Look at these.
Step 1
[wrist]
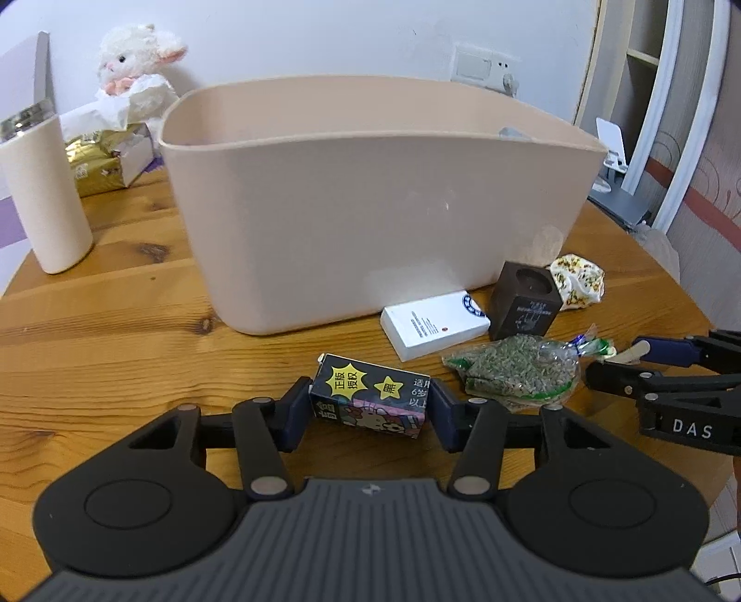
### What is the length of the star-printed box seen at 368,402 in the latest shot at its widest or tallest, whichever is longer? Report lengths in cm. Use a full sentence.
The longest side of the star-printed box seen at 368,402 in the latest shot is approximately 4.7 centimetres.

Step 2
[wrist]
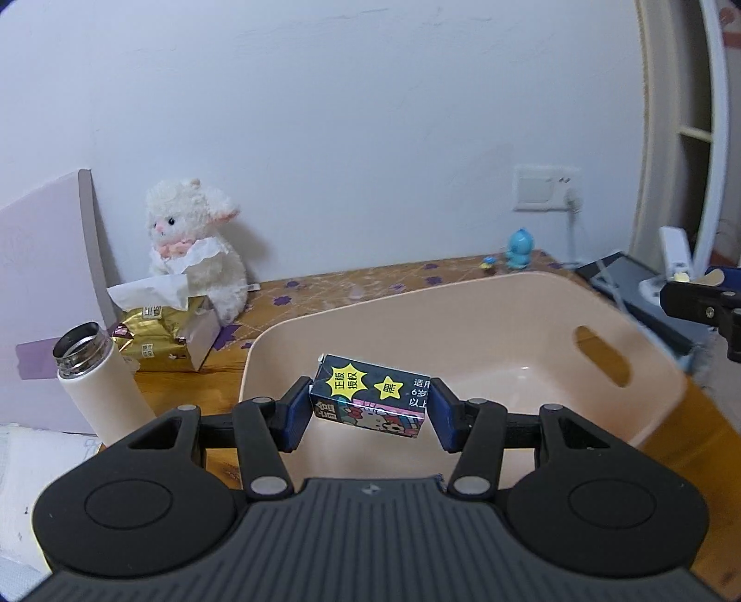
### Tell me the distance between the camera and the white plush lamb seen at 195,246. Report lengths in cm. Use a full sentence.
The scene depth at the white plush lamb seen at 195,246 is 43.4 centimetres.

